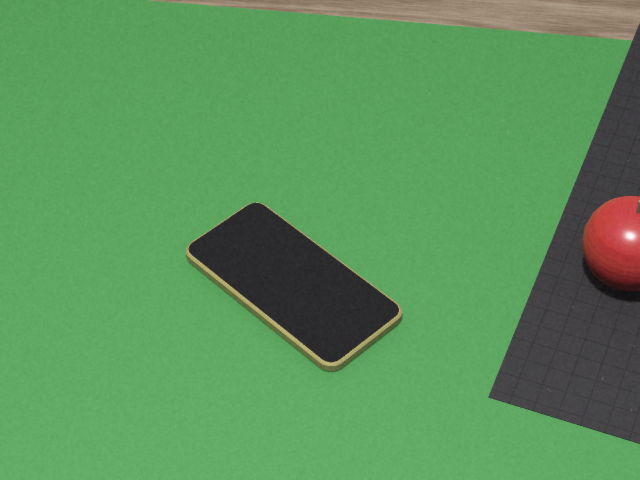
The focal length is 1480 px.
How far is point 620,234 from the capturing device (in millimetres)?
962

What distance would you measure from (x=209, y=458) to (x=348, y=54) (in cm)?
39.6

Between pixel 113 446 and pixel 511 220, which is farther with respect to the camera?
pixel 511 220

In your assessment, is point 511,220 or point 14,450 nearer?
point 14,450

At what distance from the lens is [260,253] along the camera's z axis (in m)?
1.02

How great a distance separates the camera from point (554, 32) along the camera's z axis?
5.231 ft

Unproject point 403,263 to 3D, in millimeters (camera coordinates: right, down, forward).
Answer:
(57, 16, 1020)

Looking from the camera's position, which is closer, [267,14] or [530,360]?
[530,360]

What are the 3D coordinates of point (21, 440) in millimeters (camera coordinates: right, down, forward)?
(-185, 125, 921)

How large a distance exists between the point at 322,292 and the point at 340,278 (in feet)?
0.06

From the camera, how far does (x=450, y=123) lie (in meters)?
1.12

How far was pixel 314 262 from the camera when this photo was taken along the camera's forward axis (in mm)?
1011

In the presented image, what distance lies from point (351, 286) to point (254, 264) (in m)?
0.07

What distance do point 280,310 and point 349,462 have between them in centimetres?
12.4

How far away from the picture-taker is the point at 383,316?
0.98m

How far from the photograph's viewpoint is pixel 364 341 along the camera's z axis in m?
0.96

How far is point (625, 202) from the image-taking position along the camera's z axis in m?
0.98
